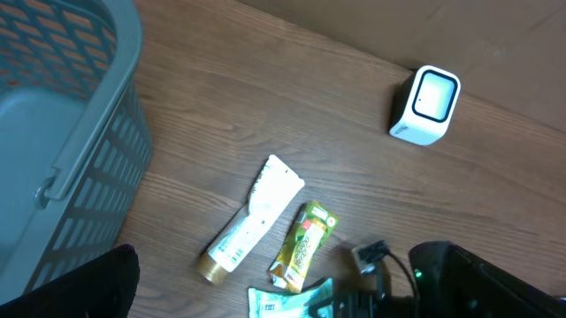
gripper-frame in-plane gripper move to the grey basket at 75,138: Left 14 cm; up 0 cm.
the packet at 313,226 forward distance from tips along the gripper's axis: 28 cm.
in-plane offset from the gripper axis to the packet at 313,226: Right 4 cm; down 21 cm.
